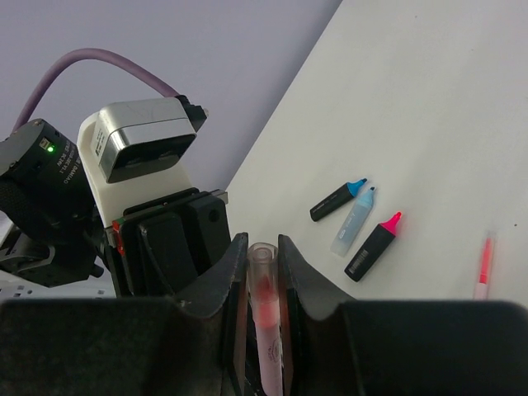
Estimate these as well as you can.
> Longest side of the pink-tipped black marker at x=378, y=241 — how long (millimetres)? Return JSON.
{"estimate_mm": 99}
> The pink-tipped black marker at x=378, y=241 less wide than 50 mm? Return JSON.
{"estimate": true}
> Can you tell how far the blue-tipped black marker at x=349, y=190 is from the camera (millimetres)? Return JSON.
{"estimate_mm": 453}
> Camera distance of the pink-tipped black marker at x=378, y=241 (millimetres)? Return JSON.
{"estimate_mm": 383}
